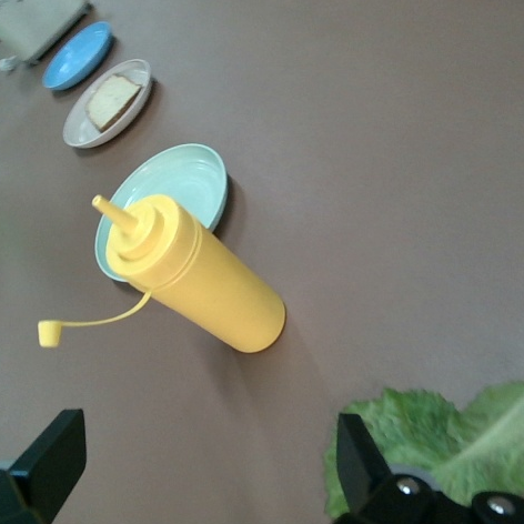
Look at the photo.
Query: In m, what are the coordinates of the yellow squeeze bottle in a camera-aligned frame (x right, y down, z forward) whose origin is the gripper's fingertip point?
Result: (-0.040, -0.071, 0.098)
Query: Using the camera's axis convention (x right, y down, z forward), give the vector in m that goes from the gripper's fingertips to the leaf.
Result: (0.169, 0.042, 0.086)
